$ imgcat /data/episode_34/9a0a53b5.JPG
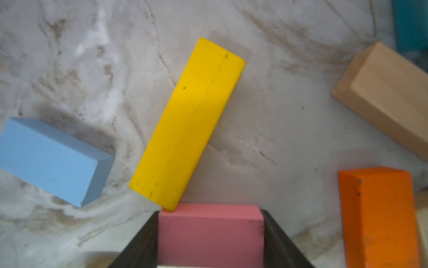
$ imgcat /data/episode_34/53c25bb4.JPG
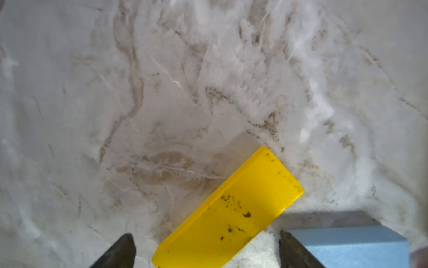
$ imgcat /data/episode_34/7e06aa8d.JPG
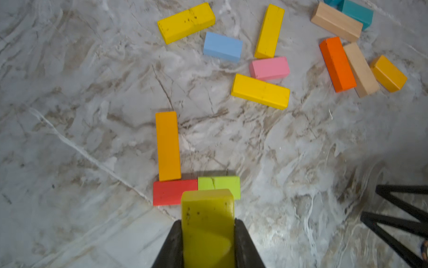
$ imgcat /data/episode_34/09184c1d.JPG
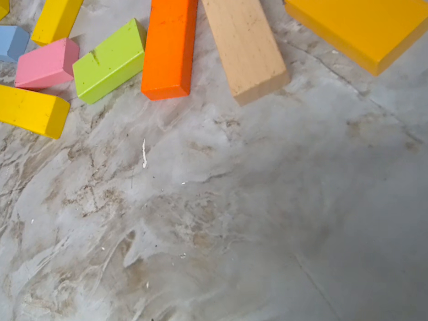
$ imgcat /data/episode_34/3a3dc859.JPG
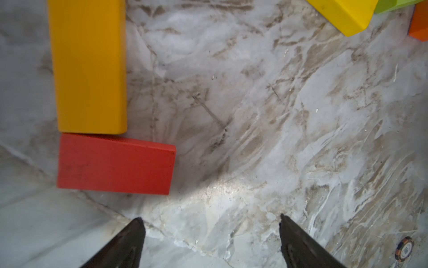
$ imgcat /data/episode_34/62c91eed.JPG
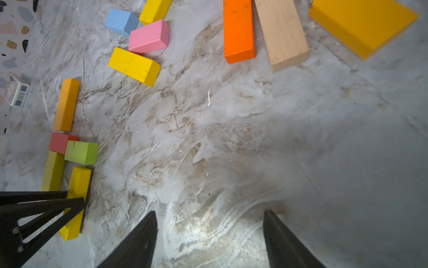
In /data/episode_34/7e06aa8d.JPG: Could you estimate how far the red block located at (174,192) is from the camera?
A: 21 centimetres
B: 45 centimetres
A
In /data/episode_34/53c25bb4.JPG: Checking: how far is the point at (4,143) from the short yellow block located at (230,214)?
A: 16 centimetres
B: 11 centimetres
A
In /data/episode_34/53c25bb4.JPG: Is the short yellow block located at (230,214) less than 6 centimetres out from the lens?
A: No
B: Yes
A
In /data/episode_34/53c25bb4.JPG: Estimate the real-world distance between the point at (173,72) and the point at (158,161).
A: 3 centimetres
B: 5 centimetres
B
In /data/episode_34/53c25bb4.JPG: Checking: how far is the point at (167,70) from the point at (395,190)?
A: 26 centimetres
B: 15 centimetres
B
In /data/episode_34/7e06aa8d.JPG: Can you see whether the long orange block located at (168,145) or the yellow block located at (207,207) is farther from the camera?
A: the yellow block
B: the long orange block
B
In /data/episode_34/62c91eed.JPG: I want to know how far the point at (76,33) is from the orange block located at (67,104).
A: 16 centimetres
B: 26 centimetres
A
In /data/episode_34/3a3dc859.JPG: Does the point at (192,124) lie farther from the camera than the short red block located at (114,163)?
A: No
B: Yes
B
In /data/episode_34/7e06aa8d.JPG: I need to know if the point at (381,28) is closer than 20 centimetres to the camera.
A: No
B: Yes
A
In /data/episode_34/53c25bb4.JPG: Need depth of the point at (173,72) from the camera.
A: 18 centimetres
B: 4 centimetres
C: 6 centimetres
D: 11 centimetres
D
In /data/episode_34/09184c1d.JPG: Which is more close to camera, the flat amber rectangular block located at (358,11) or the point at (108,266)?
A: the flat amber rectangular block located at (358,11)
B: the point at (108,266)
A
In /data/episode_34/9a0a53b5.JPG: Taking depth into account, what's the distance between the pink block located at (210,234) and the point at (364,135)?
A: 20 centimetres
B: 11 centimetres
B
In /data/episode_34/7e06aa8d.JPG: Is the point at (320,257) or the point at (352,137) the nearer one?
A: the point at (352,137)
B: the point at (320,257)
B
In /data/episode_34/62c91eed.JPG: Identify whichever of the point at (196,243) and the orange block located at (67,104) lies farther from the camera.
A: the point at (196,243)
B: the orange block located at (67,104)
B
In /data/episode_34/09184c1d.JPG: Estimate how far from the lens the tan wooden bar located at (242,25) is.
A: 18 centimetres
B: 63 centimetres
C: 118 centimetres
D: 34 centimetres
A
